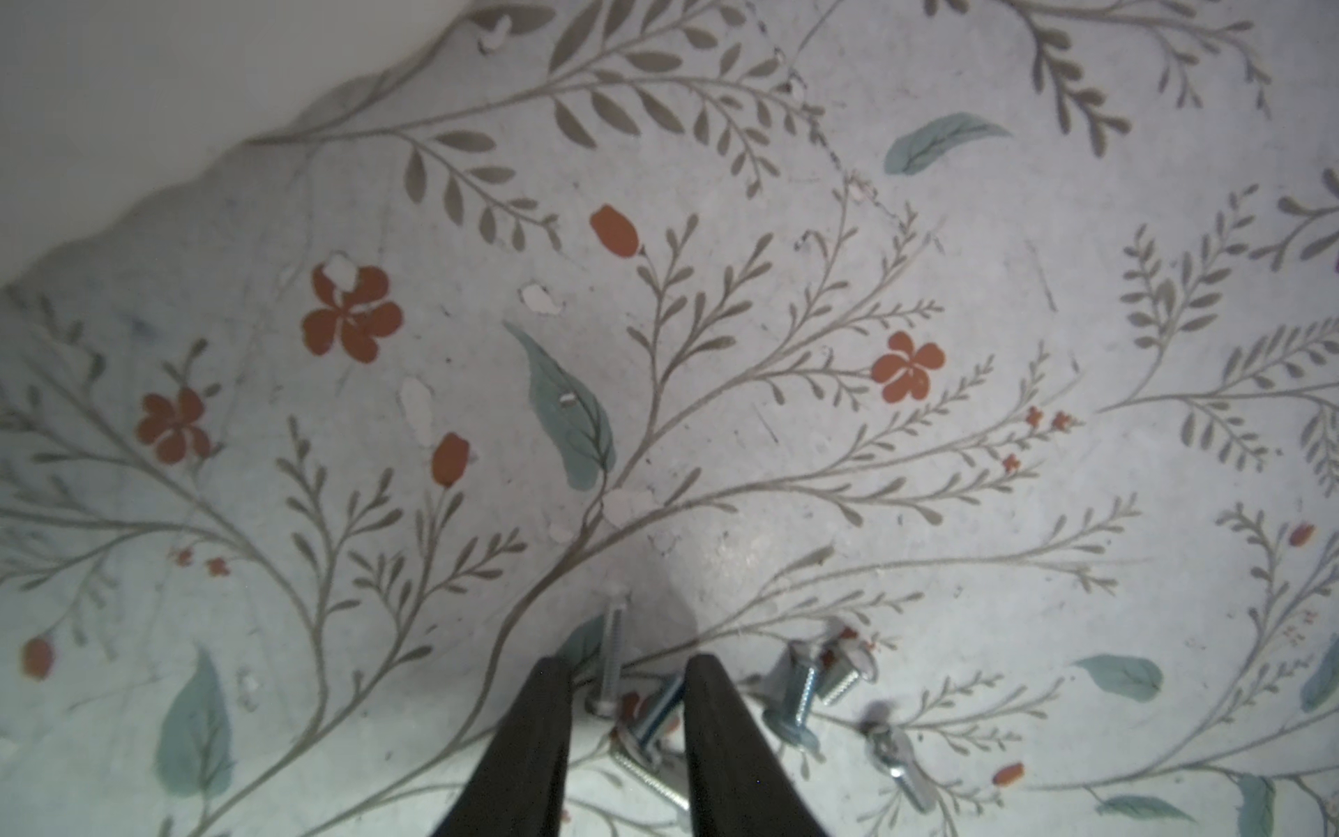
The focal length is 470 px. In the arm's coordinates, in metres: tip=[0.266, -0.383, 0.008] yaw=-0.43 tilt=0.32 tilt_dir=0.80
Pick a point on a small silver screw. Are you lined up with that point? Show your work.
Small silver screw: at (853, 667)
Spot straight below the gripper: (640, 675)
Offset right in the image ≈ 0.047 m
Offset up in the image ≈ -0.001 m
Image right, in the arm's axes = (cos(yaw), sin(yaw)) = (cos(-0.43), sin(-0.43)) = (0.909, -0.417)
Image up, in the arm's axes = (-sin(yaw), cos(yaw)) = (0.417, 0.909)
Move = offset right * image right + offset up * image up = 0.047 * (0.909, -0.417) + (-0.001) * (0.417, 0.909) = (0.042, -0.021) m
Target = tip + move = (0.266, -0.383) + (0.042, -0.021) = (0.308, -0.404) m
Distance to move = sqrt(0.042^2 + (-0.021)^2) = 0.047 m
Lined up (within 0.02 m)? 0.047 >= 0.02, so no
